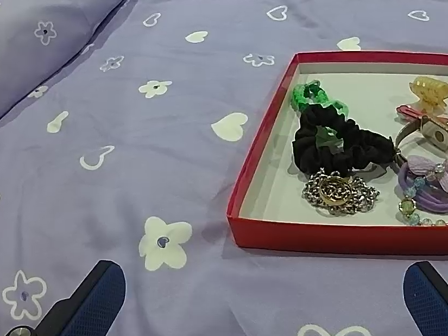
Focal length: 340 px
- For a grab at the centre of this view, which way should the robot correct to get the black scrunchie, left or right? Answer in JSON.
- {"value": "right"}
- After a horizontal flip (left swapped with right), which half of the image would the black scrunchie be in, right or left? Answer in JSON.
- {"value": "left"}
